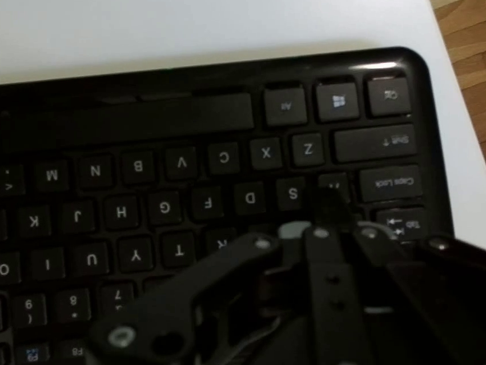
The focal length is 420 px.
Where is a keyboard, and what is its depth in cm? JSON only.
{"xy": [64, 186], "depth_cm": 18.4}
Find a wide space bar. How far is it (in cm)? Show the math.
Pixel: (184, 117)
Edges: (1, 135), (251, 110)
Span in the image = √((251 - 1)² + (135 - 110)²) = 251 px
Physical span ≈ 11.1 cm
Depth = focal length × physical span / span in the image = 420 × 11.1 / 251 = 18.6 cm
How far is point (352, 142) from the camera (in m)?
0.188
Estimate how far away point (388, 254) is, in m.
0.115
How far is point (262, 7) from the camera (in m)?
0.205
